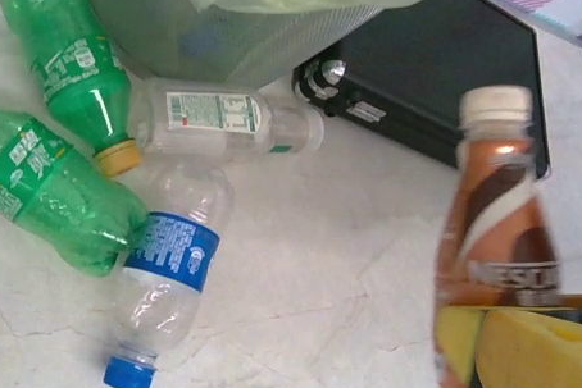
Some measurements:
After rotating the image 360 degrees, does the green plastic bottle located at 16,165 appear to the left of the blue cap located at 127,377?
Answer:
Yes.
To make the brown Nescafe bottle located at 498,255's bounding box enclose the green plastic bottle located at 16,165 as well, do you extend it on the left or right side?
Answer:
Left.
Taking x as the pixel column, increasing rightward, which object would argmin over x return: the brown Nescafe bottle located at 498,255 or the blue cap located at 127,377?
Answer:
The blue cap.
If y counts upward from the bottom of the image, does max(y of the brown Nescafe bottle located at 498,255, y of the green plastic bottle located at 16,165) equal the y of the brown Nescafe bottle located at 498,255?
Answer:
No.
